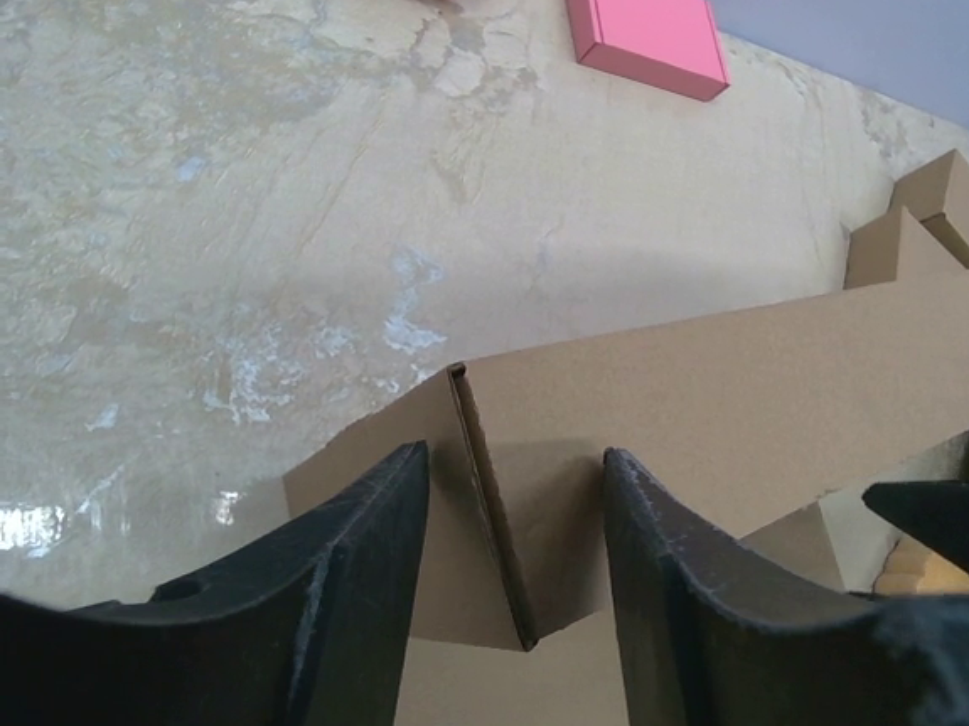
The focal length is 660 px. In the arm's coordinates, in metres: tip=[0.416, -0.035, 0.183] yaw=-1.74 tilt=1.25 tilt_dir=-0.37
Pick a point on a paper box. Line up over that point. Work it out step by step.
Paper box: pixel (642, 29)
Where the gripper would land: (513, 459)
Gap right in the picture ≈ 0.172 m
Gap up in the picture ≈ 0.347 m
Picture right, in the arm's axes = (cos(yaw), sin(yaw)) = (cos(-1.74), sin(-1.74)) = (-0.168, -0.986)
Picture up, in the arm's axes = (-sin(yaw), cos(yaw)) = (0.986, -0.168)
Move = gap right × picture right + gap up × picture up = 0.172 × (-0.168, -0.986) + 0.347 × (0.986, -0.168) = (0.313, -0.228) m
New position = tip + move = (0.416, -0.035) + (0.313, -0.228) = (0.729, -0.263) m
Distance to move = √(0.313² + (-0.228)²) = 0.387 m
Lined up before the move (within 0.02 m)? 0.387 ≥ 0.02, so no
